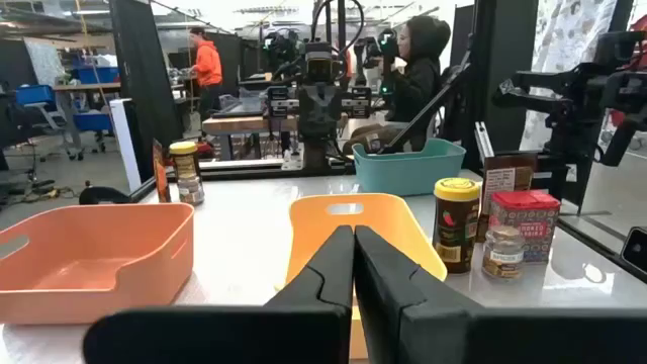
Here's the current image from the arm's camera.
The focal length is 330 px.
The true length of the jar at (503, 238), not its pixel size, is 6 cm.
The vector from the brownish packet at (509, 170) to the jar at (503, 238) has a length of 10 cm.
